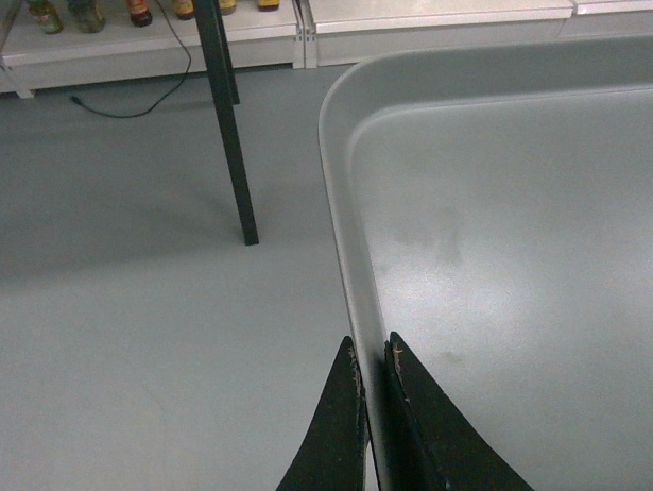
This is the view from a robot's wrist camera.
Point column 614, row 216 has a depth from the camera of 0.124m.
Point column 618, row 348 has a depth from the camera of 0.113m.
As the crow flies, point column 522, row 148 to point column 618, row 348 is 0.066m.
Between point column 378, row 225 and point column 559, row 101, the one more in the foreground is point column 378, row 225.
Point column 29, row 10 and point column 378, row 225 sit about 1.669m from each other.
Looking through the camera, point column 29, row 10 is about 1.318m away.
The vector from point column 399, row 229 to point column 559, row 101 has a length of 0.082m.
